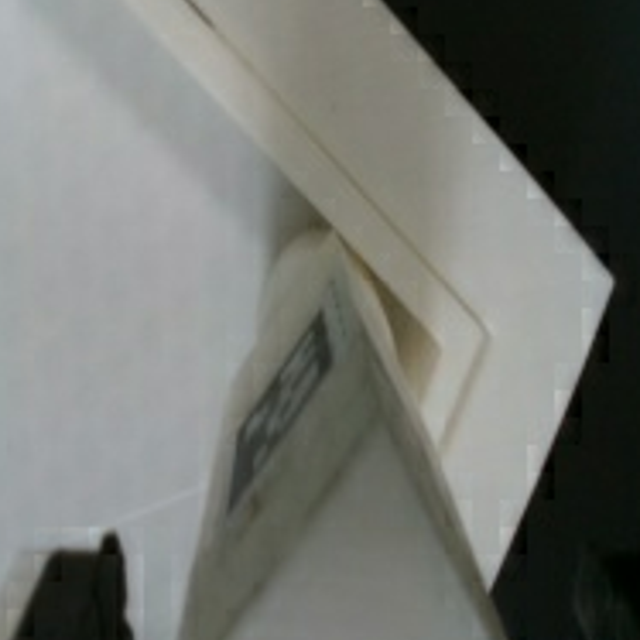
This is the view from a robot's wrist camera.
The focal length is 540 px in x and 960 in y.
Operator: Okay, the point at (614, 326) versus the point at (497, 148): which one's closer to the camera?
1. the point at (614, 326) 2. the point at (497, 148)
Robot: 2
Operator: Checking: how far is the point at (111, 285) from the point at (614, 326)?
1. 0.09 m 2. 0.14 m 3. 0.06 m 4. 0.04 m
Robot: 2
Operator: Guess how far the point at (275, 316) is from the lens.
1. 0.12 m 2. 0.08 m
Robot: 1
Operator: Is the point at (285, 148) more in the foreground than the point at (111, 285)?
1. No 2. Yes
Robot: 2
